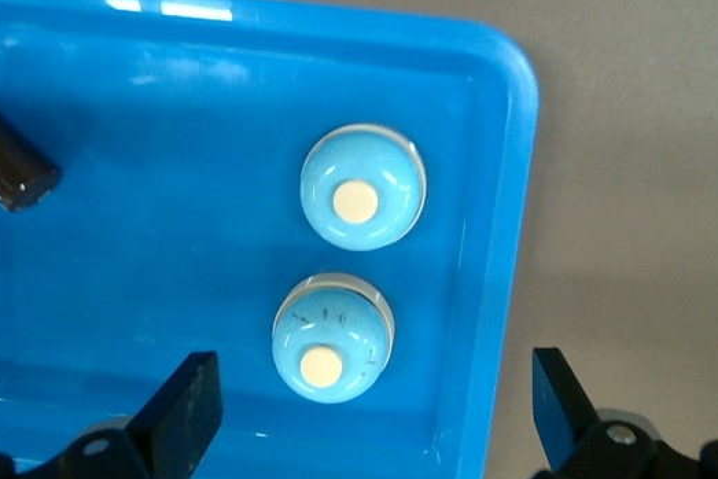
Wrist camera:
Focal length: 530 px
**How far left or right of the fingertips is the blue tray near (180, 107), in cm? Tell me briefly.**
It comes to 10.9 cm to the left.

**How far in front of the end effector tip, along its axis, is the blue tray, in cm? Tell me briefly.**
Approximately 12.4 cm.

**up or down in the picture so the gripper points at the blue tray
Tell me briefly.**
Should be up.

